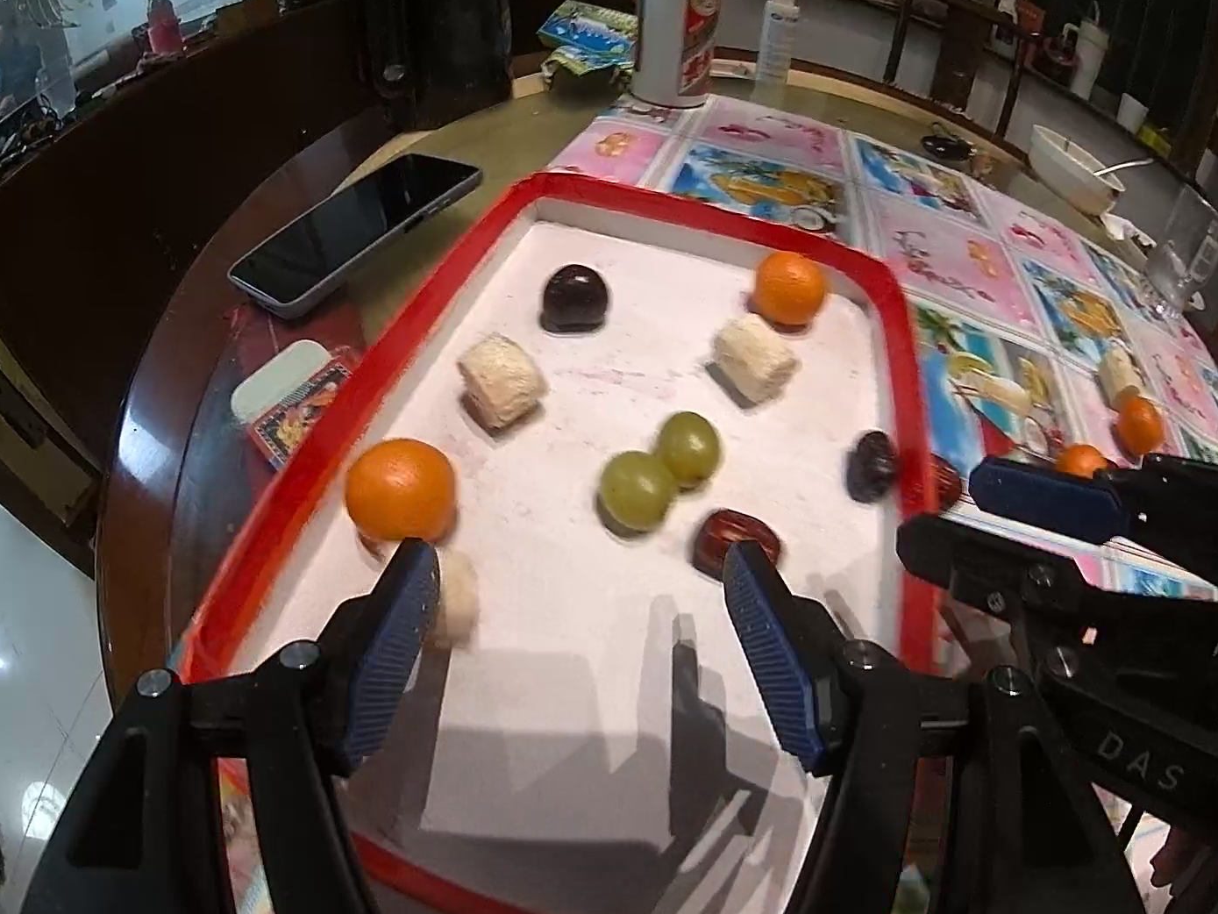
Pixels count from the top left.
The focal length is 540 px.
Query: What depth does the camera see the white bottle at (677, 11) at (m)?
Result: 0.378 m
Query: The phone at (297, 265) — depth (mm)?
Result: 261 mm
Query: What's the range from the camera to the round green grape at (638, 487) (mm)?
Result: 164 mm
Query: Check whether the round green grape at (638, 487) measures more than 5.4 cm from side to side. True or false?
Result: false
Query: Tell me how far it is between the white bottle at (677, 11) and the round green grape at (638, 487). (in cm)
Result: 43.2 cm
